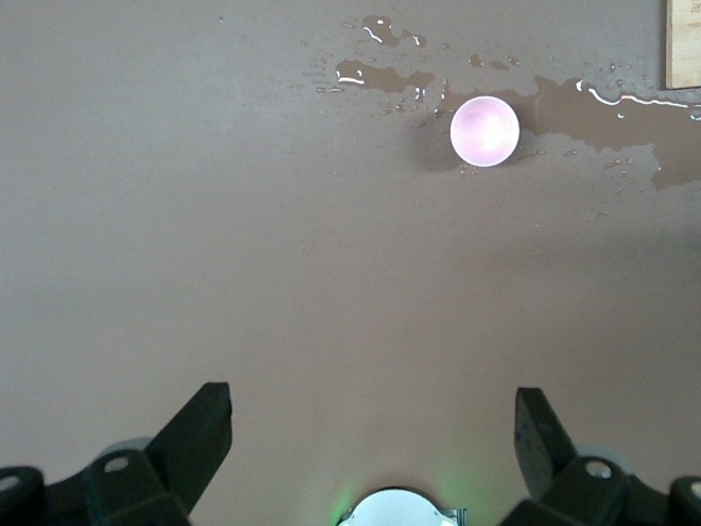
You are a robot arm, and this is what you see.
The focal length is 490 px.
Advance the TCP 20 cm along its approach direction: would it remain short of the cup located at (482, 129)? Yes.
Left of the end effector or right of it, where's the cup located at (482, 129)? Right.
